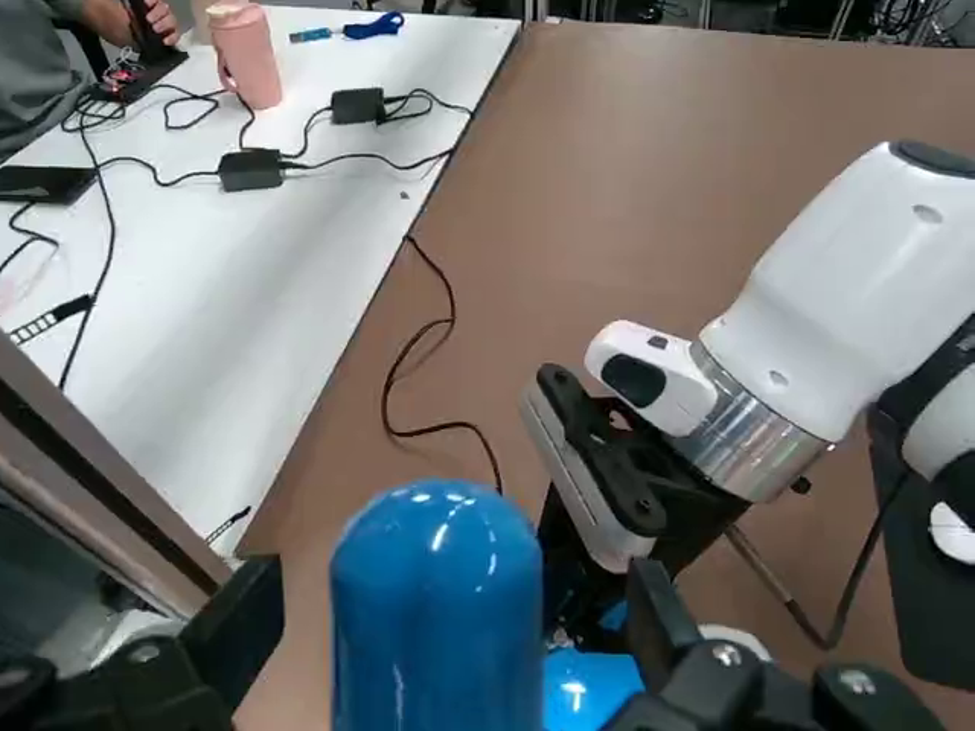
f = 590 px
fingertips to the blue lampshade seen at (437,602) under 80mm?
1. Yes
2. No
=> 1
